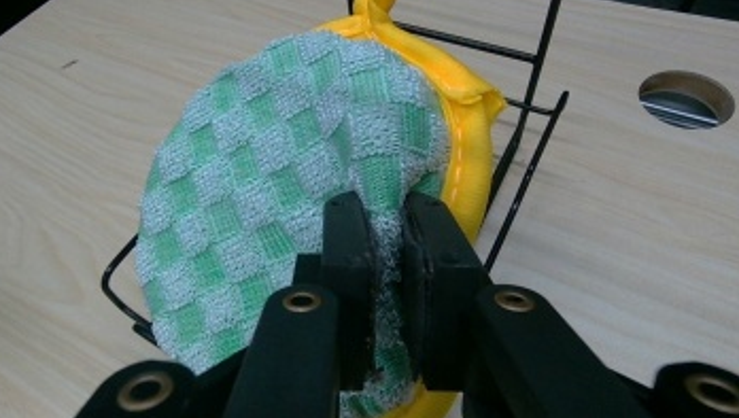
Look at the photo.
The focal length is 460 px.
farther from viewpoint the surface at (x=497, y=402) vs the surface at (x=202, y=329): The surface at (x=202, y=329)
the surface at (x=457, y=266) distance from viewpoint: 76 mm
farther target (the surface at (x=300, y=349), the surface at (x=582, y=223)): The surface at (x=582, y=223)
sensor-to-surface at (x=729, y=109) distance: 286 mm
